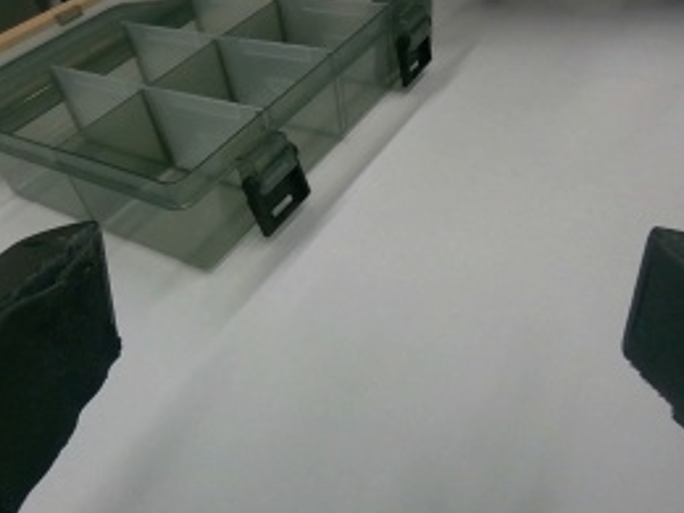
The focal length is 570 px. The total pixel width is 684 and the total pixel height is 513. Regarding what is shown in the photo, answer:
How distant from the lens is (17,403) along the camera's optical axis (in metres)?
0.070

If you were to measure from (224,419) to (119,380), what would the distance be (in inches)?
1.60

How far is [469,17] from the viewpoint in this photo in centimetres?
34.5

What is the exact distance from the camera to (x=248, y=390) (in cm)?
17.1

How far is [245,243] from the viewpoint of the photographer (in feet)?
0.722

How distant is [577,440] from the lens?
148 millimetres

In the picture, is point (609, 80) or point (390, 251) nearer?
point (390, 251)

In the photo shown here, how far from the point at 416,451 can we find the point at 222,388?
62mm

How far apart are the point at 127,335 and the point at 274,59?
0.137 m

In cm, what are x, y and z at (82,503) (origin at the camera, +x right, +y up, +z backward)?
(-7.0, -6.7, -15.0)

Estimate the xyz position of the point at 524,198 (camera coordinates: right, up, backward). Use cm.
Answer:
(6.9, 2.2, -22.0)

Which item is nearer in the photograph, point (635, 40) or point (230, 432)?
point (230, 432)

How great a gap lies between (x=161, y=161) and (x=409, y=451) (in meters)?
0.171

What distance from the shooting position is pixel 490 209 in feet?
0.714

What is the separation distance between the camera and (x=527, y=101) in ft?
0.884

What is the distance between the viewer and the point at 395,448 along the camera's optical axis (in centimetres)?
15.2

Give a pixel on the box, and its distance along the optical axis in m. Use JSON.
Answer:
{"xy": [167, 103], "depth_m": 0.233}

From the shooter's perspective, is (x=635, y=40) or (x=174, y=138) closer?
(x=174, y=138)
